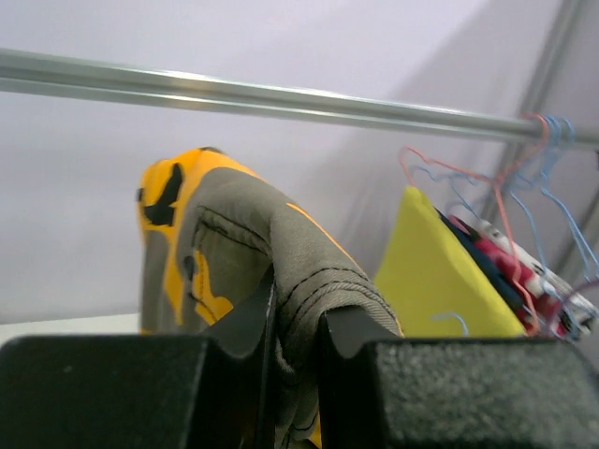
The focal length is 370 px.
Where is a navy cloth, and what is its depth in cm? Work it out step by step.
Position in the image: (485, 264)
Edge pixels: (457, 227), (519, 307)
Span in the image = √((519 − 457)² + (307 − 227)²) = 101 px
Real span ≈ 16.8 cm
Distance from the camera = focal length × real span / span in the image = 370 × 16.8 / 101 = 61.5 cm
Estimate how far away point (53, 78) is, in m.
0.301
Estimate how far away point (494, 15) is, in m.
0.722
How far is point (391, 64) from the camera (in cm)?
70.0
